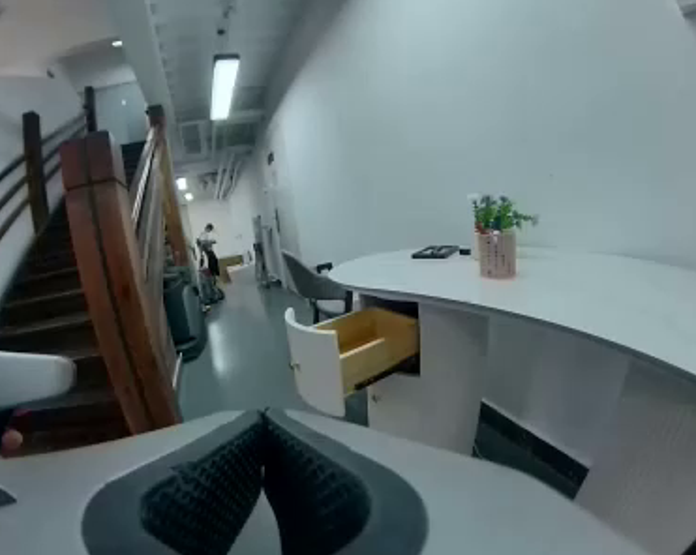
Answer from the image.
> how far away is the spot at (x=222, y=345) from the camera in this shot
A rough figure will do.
The camera's distance to the spot at (x=222, y=345) comes out to 2.3 m.
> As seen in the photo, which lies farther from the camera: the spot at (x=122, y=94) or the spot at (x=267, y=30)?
Seen from the camera, of the spot at (x=122, y=94) and the spot at (x=267, y=30) the further one is the spot at (x=122, y=94).
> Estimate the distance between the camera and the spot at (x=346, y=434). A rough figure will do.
The spot at (x=346, y=434) is at a depth of 0.1 m.
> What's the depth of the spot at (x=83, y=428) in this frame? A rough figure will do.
The scene depth at the spot at (x=83, y=428) is 1.0 m.
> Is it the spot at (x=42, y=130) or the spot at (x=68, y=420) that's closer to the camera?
When the spot at (x=42, y=130) and the spot at (x=68, y=420) are compared by distance to the camera, the closer is the spot at (x=68, y=420).
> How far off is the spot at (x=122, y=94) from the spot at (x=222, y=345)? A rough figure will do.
The distance from the spot at (x=222, y=345) to the spot at (x=122, y=94) is 4.5 m.
